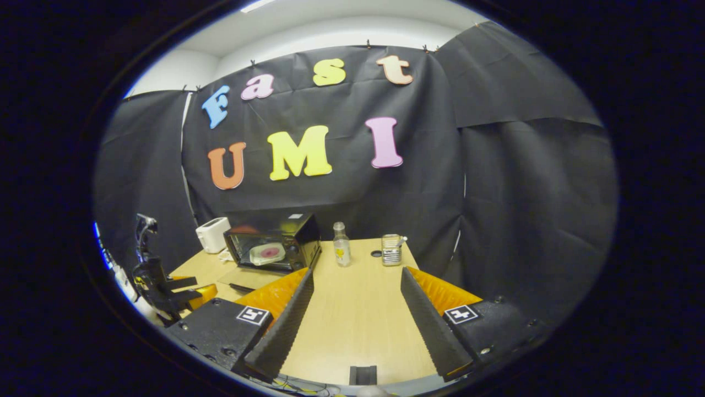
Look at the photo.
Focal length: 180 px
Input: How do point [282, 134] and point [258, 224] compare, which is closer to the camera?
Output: point [258, 224]
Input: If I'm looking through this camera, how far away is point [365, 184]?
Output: 36.3 inches
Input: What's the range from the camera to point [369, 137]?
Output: 34.1 inches
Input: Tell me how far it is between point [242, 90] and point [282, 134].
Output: 21.2 inches
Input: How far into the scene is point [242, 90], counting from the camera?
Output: 29.5 inches
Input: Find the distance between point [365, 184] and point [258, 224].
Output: 22.5 inches
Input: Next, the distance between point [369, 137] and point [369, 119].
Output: 4.5 inches
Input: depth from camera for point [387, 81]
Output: 30.7 inches
